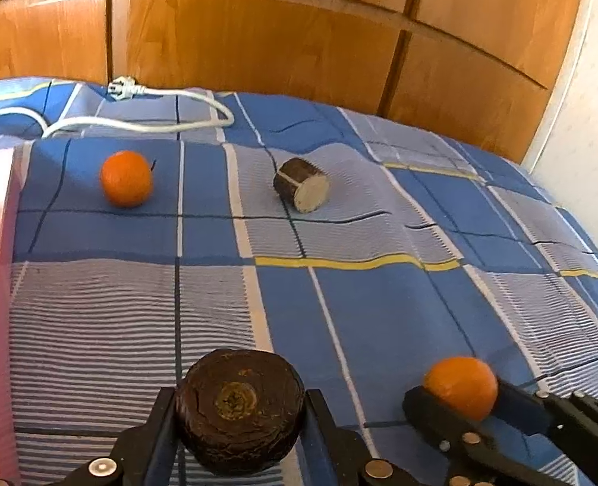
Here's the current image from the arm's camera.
Any idea how far the point at column 107, row 294 is from the point at column 106, row 265 in m? Answer in JSON. -> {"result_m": 0.023}
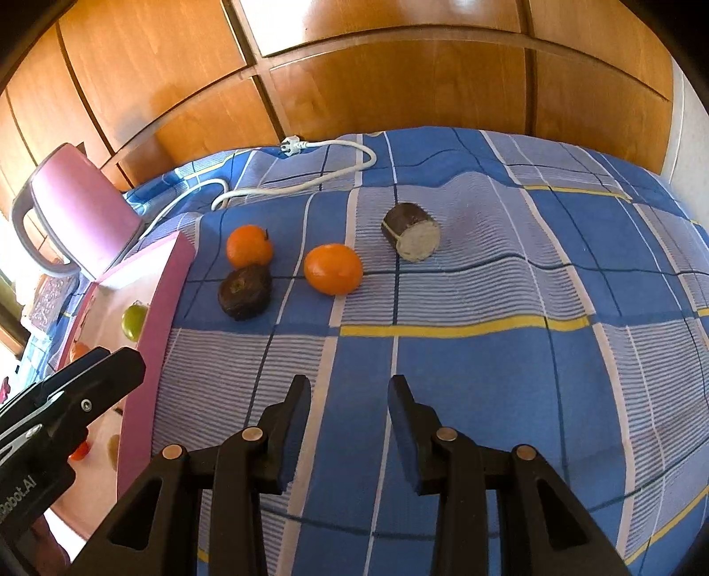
Any idea how far the point at column 379, row 282 is from the point at column 292, row 249 in m? Answer in JSON. -> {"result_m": 0.082}
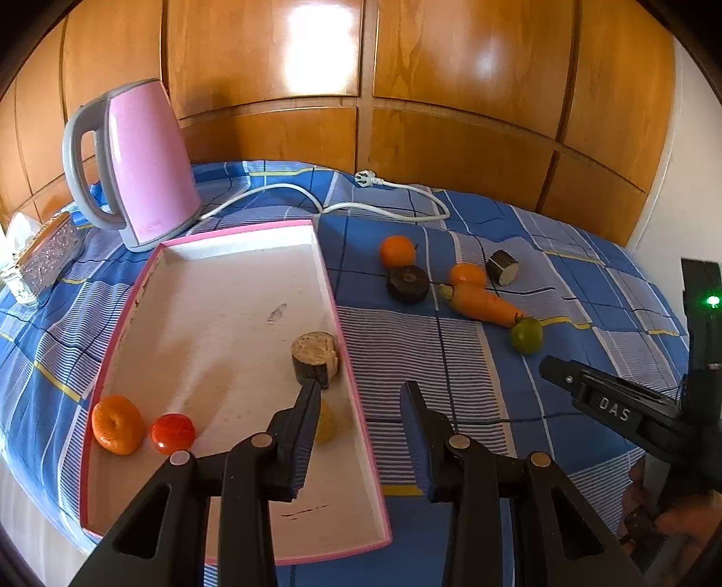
Any idea how far the point at column 335, row 325 is from the point at column 460, row 235 in m? Answer in JSON. -> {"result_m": 0.239}
